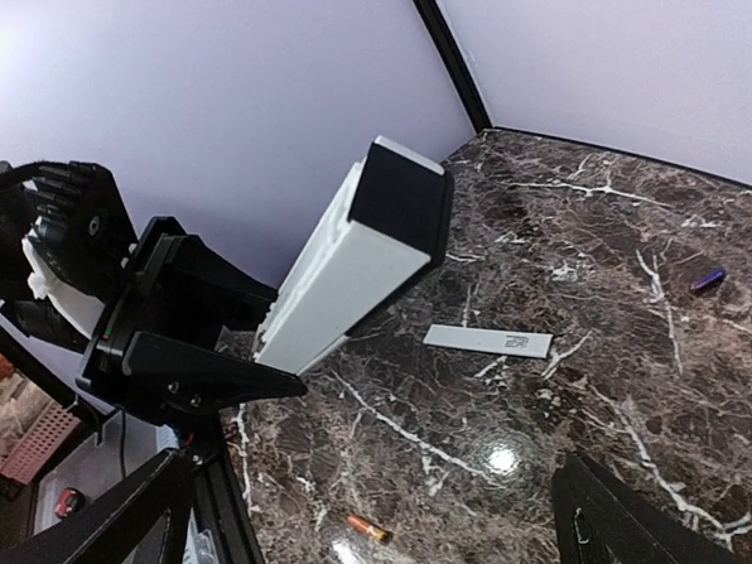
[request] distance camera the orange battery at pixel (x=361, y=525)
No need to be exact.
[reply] 355 mm
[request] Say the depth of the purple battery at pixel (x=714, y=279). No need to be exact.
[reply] 345 mm
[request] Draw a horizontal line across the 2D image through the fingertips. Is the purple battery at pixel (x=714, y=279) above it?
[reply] Yes
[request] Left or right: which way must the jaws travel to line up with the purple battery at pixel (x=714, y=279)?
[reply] Right
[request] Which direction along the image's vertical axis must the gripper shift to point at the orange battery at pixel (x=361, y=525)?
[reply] Down
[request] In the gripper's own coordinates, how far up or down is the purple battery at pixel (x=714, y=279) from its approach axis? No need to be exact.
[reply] Down: 77 mm
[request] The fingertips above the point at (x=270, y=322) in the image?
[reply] No
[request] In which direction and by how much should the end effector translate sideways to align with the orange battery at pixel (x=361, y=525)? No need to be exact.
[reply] Left: 12 mm
